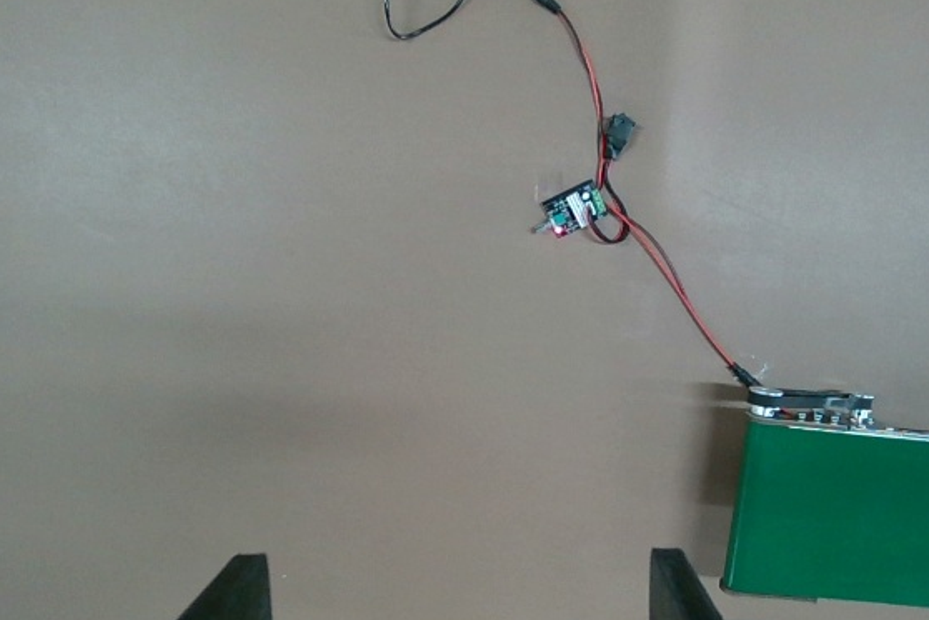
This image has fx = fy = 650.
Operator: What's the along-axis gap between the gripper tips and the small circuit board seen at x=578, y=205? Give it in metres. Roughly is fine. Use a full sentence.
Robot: Along where the gripper points, the separation between its tips and the small circuit board seen at x=578, y=205 is 0.42m.
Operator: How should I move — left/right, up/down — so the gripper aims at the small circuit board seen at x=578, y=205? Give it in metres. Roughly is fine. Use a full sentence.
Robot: Along its own axes, the gripper should go toward the small circuit board seen at x=578, y=205 by 0.07m right and 0.13m up.
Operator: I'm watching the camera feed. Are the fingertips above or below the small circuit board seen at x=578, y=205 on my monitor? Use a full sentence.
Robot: The fingertips appear below the small circuit board seen at x=578, y=205 in the photo.
